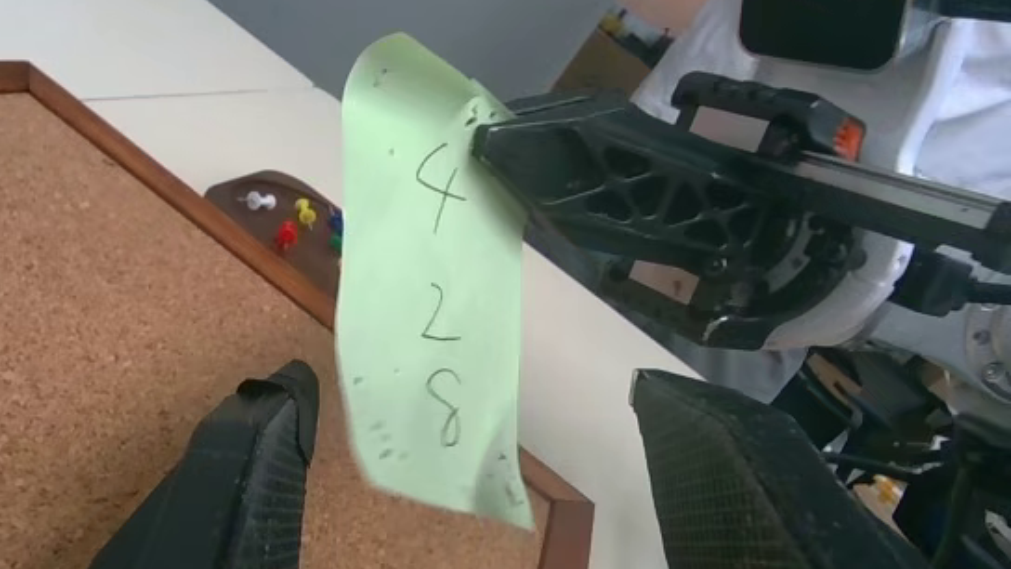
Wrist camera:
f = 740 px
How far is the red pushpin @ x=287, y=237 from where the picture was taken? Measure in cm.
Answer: I'd say 31.1 centimeters.
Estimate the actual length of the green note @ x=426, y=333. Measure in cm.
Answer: Roughly 7.5 centimeters.
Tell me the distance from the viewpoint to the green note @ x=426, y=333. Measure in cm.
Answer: That's 12.2 centimeters.
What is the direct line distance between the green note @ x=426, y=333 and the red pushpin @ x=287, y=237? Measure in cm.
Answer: approx 20.1 centimeters
